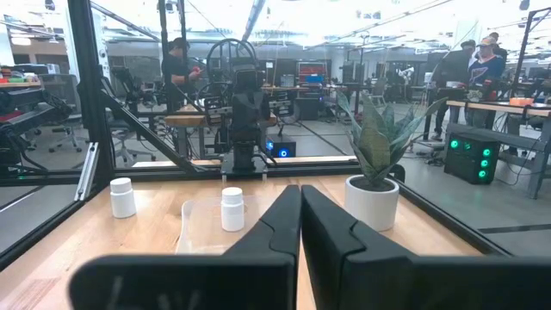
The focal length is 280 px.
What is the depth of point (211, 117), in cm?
59.7
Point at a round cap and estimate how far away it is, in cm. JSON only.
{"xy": [121, 184], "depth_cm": 52.4}
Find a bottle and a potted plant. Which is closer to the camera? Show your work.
Bottle: at (232, 203), depth ≈ 47.7 cm
Potted plant: at (380, 139), depth ≈ 43.1 cm
Comparison: 43.1 < 47.7
Answer: potted plant
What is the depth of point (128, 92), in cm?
227.9
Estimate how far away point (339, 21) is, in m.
4.770
